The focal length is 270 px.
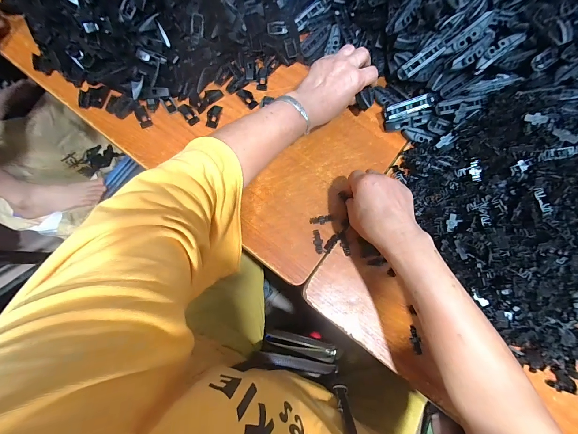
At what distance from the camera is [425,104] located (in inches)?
16.61

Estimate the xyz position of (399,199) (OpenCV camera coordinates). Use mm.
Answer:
(133, -21, 324)

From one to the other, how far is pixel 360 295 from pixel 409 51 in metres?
0.381

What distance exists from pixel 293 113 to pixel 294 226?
0.159 meters

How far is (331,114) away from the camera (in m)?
0.384

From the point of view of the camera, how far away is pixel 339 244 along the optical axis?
39.6cm

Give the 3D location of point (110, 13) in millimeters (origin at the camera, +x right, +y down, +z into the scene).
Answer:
(-275, -314, 414)

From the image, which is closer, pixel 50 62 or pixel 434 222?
pixel 434 222

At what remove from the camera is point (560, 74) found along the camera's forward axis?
37.2 cm

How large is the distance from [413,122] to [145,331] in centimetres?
44.9

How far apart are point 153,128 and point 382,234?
0.400 metres

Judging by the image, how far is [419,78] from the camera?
41.2cm

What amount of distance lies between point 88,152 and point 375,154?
974mm

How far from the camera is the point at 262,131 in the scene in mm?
322

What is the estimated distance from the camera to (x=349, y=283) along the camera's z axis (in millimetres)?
385

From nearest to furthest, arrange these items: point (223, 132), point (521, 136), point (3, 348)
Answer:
point (3, 348) < point (223, 132) < point (521, 136)

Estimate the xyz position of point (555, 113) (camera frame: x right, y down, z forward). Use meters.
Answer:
(0.344, -0.134, 0.346)

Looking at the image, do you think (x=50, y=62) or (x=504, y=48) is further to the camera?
(x=50, y=62)

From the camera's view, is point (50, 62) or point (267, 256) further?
point (50, 62)

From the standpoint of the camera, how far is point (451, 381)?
26.2cm

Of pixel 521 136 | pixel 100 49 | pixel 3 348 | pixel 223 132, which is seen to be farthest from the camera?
pixel 100 49

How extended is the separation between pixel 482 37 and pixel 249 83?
0.362 metres

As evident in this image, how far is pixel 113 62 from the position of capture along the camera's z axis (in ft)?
1.439
